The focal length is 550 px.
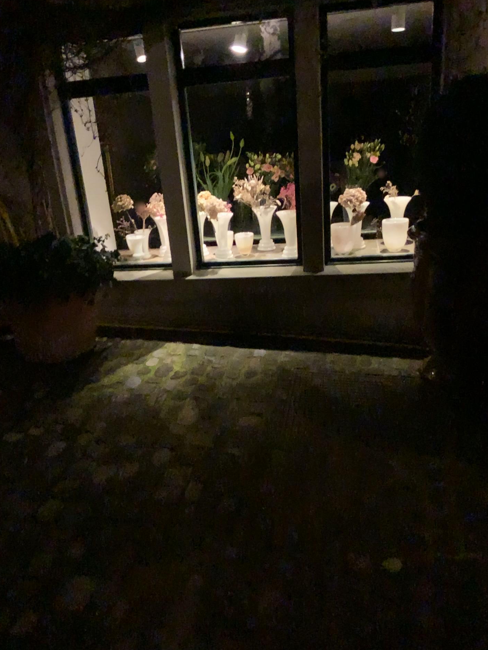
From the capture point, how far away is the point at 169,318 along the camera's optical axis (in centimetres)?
347

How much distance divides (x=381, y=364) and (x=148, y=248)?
5.91 feet

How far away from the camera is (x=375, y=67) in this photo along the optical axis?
2977mm

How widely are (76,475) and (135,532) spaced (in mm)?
431

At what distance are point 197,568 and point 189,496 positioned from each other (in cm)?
35

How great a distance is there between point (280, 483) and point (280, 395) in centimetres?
69

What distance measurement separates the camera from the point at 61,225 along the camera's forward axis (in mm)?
3396

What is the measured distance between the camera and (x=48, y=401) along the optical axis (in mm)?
2712

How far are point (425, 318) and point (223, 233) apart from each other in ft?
4.81

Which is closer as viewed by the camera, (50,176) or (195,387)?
(195,387)

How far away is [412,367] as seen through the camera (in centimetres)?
301

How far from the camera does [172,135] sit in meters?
3.15

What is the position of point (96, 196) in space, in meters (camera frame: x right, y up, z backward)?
(-1.04, 0.91, -3.88)

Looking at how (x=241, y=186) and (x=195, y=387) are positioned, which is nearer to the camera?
(x=195, y=387)

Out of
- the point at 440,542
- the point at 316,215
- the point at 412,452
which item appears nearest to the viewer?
the point at 440,542

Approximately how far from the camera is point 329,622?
1507mm

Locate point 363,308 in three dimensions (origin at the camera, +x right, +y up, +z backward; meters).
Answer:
(0.71, 0.10, -3.25)

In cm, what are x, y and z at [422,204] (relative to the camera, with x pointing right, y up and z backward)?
(82, 56, -253)

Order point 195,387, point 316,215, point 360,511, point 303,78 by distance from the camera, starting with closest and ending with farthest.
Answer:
point 360,511 < point 195,387 < point 303,78 < point 316,215

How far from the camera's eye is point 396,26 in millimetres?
2919

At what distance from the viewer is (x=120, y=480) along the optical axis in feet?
6.93

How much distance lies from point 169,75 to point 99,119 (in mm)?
464

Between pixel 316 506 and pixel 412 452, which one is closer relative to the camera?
pixel 316 506
